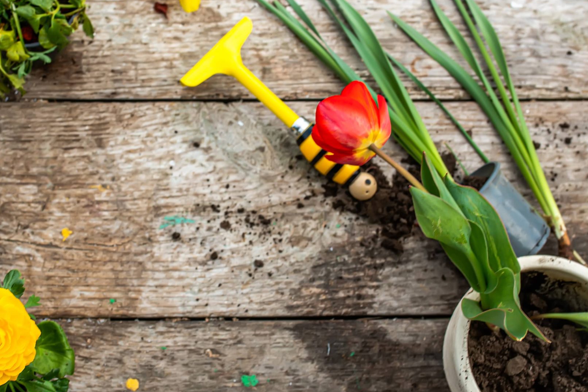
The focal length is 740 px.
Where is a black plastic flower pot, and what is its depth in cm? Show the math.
Pixel: (513, 210)
Endpoints: (482, 166), (539, 250)
Size in the image = √((539 − 482)² + (250 − 166)²) = 102 px
Real size ≈ 9.1 cm
Distance from the camera = focal length × real size ÷ size in the image = 740 × 9.1 ÷ 102 = 66.0 cm
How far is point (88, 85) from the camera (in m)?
0.713
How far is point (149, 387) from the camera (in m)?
0.663
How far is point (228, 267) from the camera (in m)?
0.685
